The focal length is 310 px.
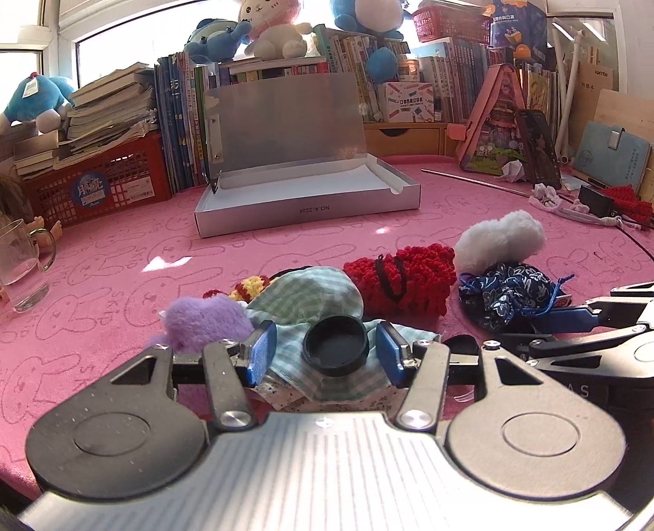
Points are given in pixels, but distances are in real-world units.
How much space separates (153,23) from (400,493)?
1.034m

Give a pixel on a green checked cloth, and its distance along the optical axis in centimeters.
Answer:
(311,294), 17.5 centimeters

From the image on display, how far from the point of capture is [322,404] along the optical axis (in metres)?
0.137

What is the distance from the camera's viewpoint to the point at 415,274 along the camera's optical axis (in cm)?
20.3

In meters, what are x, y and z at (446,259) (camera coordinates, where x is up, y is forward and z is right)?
(-0.003, 0.212, 0.087)

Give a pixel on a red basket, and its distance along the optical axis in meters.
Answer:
(102, 188), 0.505 meters

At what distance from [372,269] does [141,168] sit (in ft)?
1.758

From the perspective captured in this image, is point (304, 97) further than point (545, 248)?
Yes

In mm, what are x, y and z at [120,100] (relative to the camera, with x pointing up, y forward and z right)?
(301, 433, -398)

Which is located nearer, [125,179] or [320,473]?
[320,473]

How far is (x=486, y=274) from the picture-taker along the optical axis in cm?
22.6

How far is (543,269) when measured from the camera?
0.853ft

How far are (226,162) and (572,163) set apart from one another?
87.0cm

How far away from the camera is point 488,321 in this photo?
0.643ft

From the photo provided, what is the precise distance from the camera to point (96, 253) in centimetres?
35.8

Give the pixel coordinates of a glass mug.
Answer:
(21, 266)

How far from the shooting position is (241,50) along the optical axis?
587mm

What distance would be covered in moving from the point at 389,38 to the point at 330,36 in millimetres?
141

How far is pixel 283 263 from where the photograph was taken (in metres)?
0.302

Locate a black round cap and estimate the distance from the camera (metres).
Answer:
(335,347), 0.145 metres

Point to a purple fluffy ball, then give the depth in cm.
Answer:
(204, 323), 15.8 cm

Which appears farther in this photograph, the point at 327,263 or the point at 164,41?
the point at 164,41
